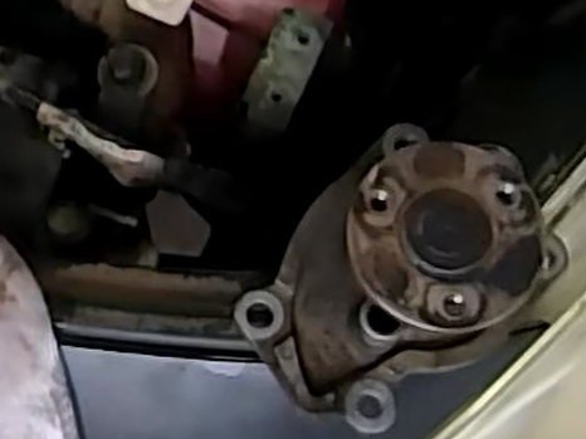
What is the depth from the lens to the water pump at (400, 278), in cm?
32.3
